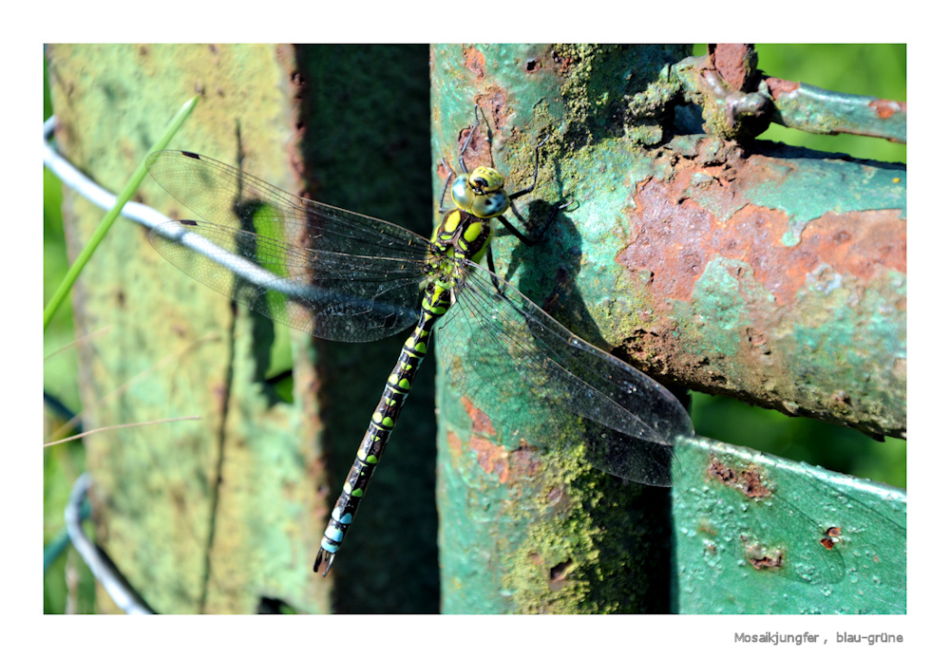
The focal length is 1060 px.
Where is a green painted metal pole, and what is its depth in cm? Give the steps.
Position in the image: (656, 303)
Edges: (539, 611), (687, 52)
Apparent size = sqrt((687 - 539)^2 + (611 - 52)^2) = 578 px
Physical size ≈ 8.3 cm
Distance = focal length * physical size / apparent size = 1060 * 8.3 / 578 = 15.2 cm
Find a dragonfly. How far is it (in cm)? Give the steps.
Position in the image: (425, 299)
Edges: (147, 162), (672, 443)
Apparent size = sqrt((672 - 147)^2 + (443 - 162)^2) = 595 px
Physical size ≈ 10.6 cm
Distance = focal length * physical size / apparent size = 1060 * 10.6 / 595 = 18.9 cm
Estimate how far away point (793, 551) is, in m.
0.16
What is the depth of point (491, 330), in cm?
17.7
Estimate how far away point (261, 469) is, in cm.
21.1
